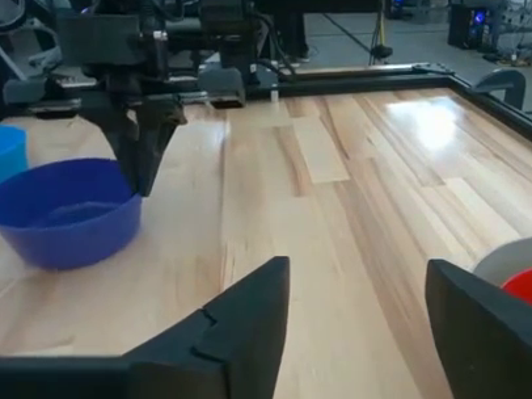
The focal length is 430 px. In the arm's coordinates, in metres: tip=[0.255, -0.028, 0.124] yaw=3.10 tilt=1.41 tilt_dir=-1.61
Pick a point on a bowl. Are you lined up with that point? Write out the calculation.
Bowl: at (63, 210)
Where the gripper would land if it went straight down: below the image
Offset right in the image ≈ -0.265 m
Offset up in the image ≈ 0.258 m
Image right, in the arm's axes = (cos(yaw), sin(yaw)) = (cos(3.10), sin(3.10)) = (-0.999, 0.042)
Image up, in the arm's axes = (-sin(yaw), cos(yaw)) = (-0.042, -0.999)
Move = offset right * image right + offset up * image up = -0.265 * (-0.999, 0.042) + 0.258 * (-0.042, -0.999) = (0.254, -0.269) m
New position = tip + move = (0.255, -0.028) + (0.254, -0.269) = (0.509, -0.297) m
Length of the move = sqrt(0.254^2 + (-0.269)^2) = 0.370 m
Lined up (within 0.02 m)? 0.370 >= 0.02, so no
